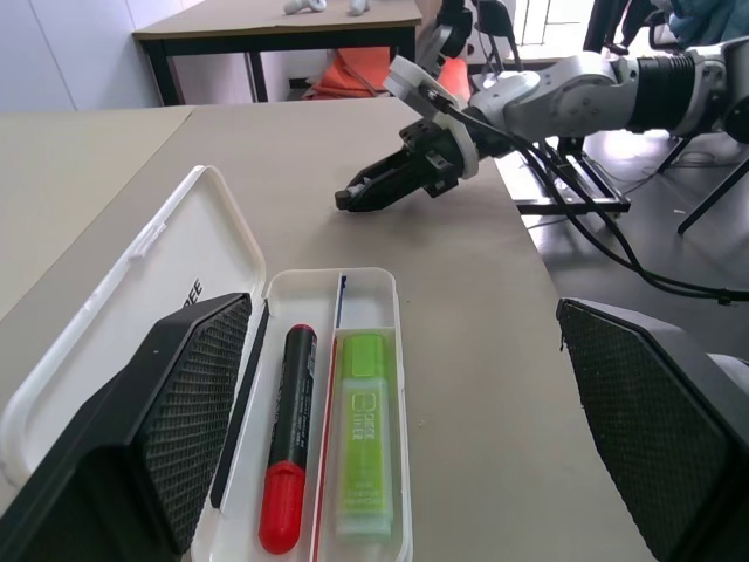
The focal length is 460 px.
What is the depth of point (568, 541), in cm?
18.3
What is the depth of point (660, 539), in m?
0.07
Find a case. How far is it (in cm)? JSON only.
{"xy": [196, 252], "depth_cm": 22.9}
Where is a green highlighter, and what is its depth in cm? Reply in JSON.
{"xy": [365, 479], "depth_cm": 20.1}
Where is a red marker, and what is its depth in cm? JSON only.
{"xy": [287, 461], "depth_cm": 20.8}
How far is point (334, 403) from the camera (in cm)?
24.5
